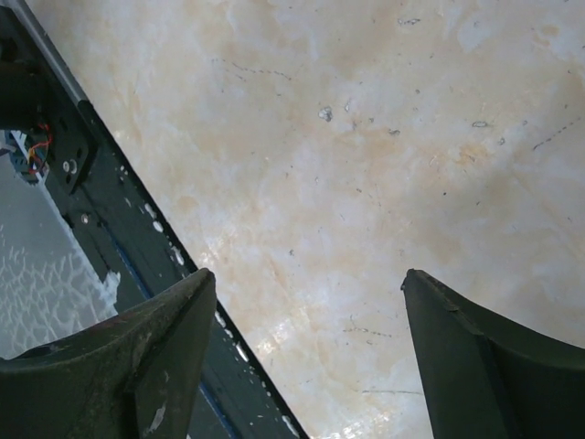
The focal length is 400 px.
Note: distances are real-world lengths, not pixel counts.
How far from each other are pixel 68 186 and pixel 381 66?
330mm

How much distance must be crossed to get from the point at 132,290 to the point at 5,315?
12.90 inches

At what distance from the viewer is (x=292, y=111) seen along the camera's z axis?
24.0 cm

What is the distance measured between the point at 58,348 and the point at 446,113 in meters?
0.18

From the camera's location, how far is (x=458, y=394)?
92 mm

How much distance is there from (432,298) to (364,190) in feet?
0.38

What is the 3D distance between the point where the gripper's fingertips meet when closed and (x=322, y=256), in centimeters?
9.7

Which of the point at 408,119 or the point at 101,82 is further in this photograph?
the point at 101,82

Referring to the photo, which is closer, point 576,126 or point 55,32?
point 576,126

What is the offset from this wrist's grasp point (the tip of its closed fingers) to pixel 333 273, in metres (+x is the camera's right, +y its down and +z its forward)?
(0.017, 0.012, 0.094)

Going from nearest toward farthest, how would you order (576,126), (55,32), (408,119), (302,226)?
(576,126)
(408,119)
(302,226)
(55,32)

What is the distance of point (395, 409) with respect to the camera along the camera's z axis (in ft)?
0.76

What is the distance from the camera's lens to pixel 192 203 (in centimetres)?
31.0

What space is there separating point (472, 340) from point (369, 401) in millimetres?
182

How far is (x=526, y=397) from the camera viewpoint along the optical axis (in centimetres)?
6.2

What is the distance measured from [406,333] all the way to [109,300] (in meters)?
0.30

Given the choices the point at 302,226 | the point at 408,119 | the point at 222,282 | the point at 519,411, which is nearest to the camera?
the point at 519,411

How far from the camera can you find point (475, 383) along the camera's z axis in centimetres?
8.1

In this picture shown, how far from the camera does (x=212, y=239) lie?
0.994 feet

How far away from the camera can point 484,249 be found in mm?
186

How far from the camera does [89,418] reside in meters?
0.07

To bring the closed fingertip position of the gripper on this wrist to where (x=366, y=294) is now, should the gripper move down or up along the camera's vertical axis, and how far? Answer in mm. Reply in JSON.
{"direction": "down", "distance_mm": 23}

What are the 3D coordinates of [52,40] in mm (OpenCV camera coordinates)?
(-226, -169, 390)

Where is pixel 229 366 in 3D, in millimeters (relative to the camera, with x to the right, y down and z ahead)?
(-49, 115, 314)

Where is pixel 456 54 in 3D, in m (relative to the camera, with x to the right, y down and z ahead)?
(0.077, -0.077, 0.179)

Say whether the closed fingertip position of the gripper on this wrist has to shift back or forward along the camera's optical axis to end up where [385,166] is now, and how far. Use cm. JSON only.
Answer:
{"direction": "forward", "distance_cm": 6.2}

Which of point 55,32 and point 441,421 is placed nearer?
point 441,421
